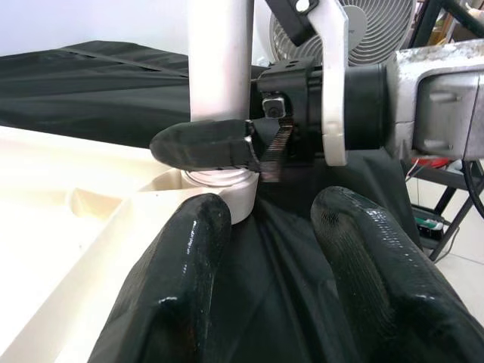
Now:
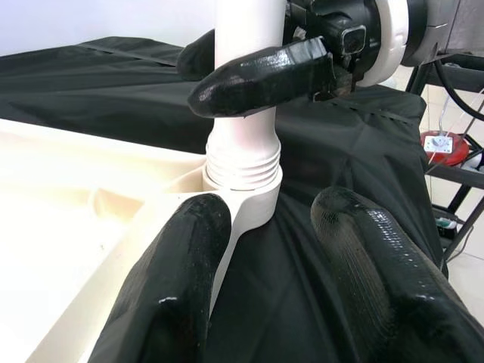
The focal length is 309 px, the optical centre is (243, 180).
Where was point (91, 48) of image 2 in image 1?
[73, 52]
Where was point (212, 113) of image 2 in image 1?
moved
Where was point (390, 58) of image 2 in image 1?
moved
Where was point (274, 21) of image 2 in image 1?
moved
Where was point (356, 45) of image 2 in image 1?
moved
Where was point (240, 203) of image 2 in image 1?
hidden
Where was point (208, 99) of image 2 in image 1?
moved
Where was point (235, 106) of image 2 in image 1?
moved
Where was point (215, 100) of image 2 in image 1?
moved
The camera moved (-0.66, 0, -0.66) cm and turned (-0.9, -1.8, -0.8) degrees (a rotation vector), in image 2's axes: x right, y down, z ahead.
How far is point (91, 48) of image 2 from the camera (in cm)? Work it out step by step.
In image 1: (73, 52)
Lens distortion: small
Without the rotation = (73, 52) rotated by (0.9, 1.8, 0.8) degrees = (86, 46)
Disparity in x = 86 - 91 = -5 px, too small to triangulate
Depth by eye ≈ 61.1 cm
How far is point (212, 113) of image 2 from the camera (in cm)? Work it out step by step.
In image 1: it moved, so can't triangulate
Depth by eye ≈ 13.7 cm
